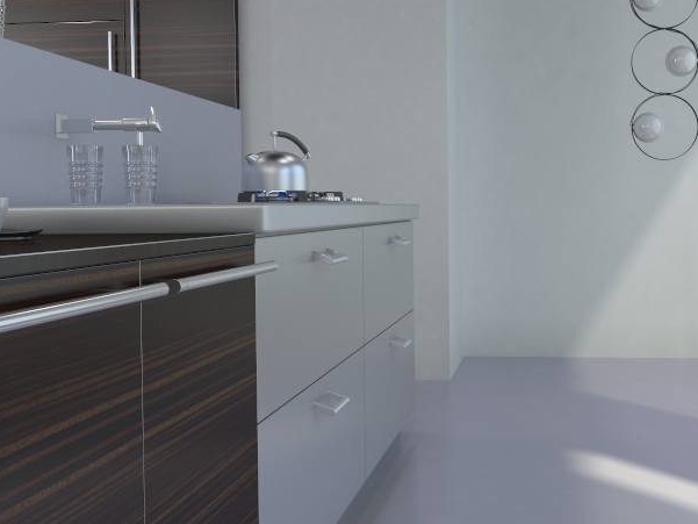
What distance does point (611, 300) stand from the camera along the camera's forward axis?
19.6 feet

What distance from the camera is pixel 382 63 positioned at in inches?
209

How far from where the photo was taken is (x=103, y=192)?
117 inches

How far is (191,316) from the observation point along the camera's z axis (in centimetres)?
162

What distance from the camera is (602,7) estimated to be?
5.90m

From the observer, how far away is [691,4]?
5.79 m

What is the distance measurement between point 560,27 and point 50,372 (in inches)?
206

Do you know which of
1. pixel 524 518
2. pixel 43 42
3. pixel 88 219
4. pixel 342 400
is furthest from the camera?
pixel 43 42

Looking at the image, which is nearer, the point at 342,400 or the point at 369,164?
the point at 342,400

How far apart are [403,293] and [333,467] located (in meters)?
1.29

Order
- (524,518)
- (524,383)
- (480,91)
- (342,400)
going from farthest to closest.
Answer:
(480,91)
(524,383)
(524,518)
(342,400)

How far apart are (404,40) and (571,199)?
1.47 metres

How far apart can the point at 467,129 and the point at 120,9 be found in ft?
6.79

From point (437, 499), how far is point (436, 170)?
2423 mm

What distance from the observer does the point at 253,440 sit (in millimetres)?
1948

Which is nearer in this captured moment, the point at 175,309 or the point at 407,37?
the point at 175,309

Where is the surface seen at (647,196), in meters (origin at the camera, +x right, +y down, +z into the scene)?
(1.74, -0.38, 5.90)

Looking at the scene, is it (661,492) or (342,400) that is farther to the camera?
(661,492)

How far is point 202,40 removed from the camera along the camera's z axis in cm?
542

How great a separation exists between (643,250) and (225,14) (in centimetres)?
271

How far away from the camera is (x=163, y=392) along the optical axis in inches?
59.4

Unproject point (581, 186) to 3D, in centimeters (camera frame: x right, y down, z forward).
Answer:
(137, -44, 597)

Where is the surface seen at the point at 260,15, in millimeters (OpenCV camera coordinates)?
(-460, -1292, 5415)
